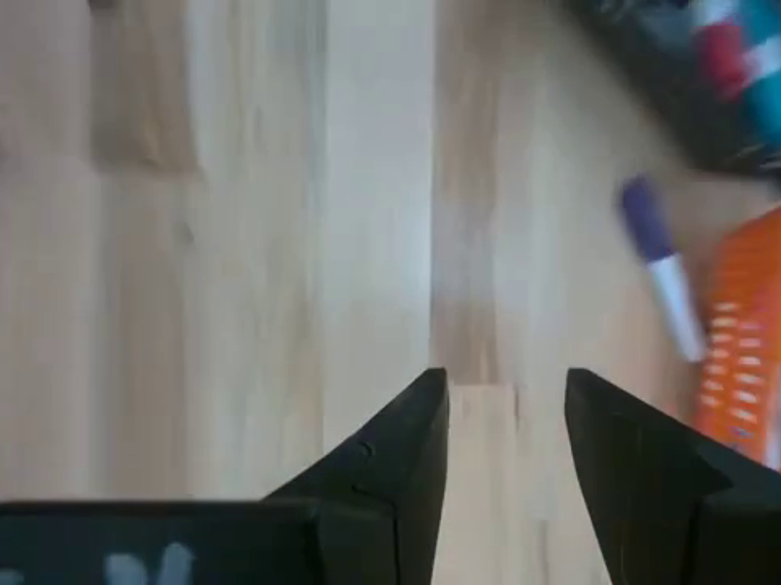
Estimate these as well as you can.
**From the camera's view, which side of the purple-capped marker near (659, 265), right or left, is nearer to the gripper?**
left

**Should someone who says the purple-capped marker near (659, 265) appears right of the gripper in the wrist camera view be corrected?**
no

